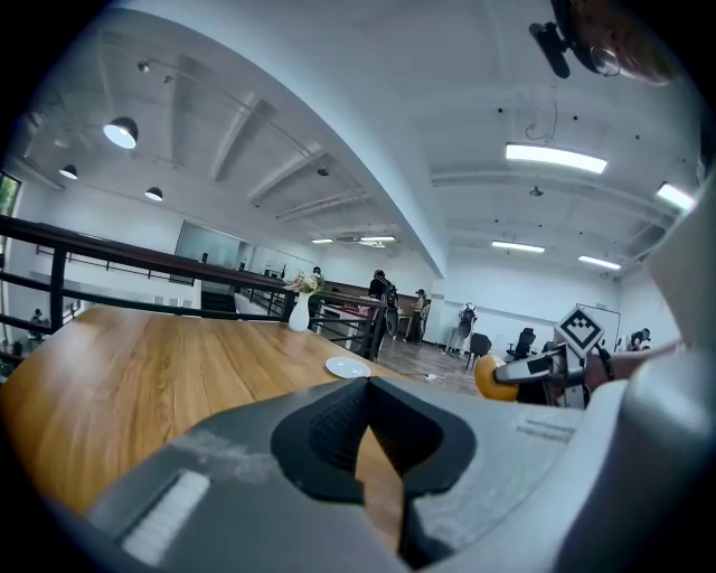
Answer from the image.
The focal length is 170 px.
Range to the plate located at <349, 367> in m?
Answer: About 0.53 m.
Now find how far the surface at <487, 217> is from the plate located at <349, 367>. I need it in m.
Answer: About 4.13 m.
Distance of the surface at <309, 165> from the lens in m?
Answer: About 2.99 m.
